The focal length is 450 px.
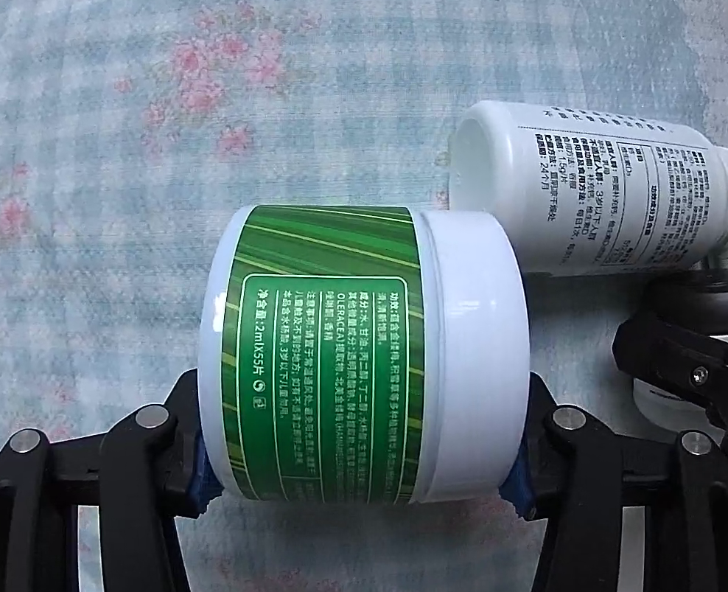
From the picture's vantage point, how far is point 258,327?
77 millimetres

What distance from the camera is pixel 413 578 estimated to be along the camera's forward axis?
0.132m

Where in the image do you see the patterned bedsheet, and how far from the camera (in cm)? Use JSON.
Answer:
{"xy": [141, 60], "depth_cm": 11.2}

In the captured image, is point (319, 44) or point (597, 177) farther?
point (319, 44)

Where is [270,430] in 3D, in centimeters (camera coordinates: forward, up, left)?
(7.8, -2.4, 1.6)

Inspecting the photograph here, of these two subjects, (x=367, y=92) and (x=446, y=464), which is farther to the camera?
(x=367, y=92)

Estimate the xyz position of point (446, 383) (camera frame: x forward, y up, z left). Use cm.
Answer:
(7.7, -1.5, -1.4)

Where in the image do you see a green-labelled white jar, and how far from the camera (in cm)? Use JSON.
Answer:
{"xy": [362, 355], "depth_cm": 7.7}

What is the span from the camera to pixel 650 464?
0.238ft

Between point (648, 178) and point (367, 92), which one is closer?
point (648, 178)

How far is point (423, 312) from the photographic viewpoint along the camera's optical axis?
0.079m

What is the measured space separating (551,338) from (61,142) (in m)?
0.161

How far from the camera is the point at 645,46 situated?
0.128 m

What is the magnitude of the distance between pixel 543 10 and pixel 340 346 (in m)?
0.130

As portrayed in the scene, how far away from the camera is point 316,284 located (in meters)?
0.080

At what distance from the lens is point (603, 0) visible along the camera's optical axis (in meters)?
0.125

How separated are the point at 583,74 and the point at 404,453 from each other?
0.423 ft

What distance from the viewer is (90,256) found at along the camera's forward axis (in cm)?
11.5

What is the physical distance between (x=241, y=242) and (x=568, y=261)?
7.9cm
